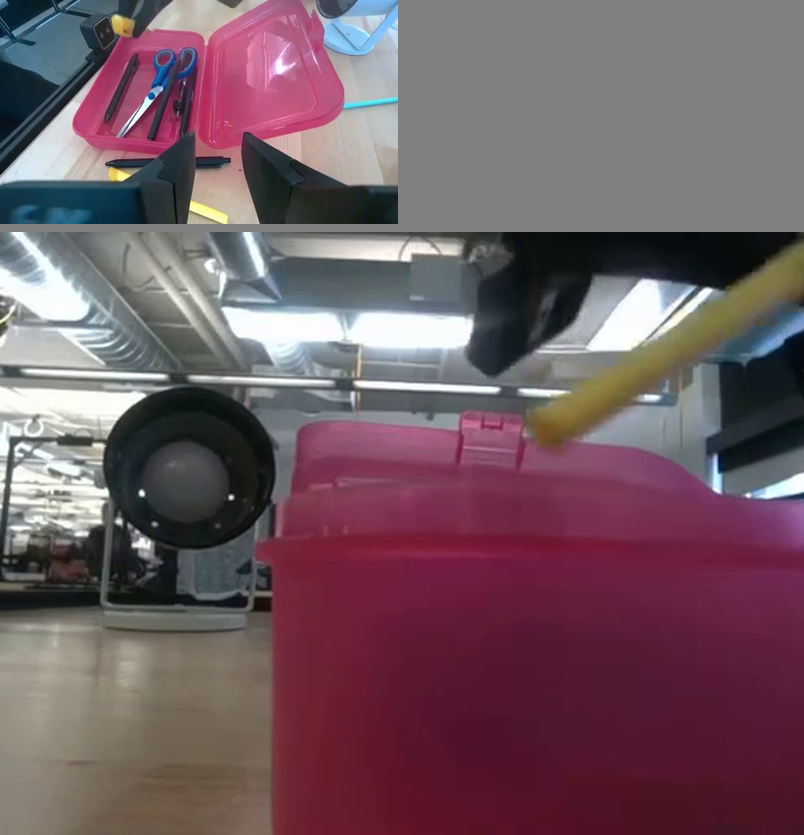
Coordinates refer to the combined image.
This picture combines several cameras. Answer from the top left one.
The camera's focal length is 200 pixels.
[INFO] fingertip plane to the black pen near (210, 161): 4.0 inches.
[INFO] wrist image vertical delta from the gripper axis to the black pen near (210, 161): Down: 3.1 inches.
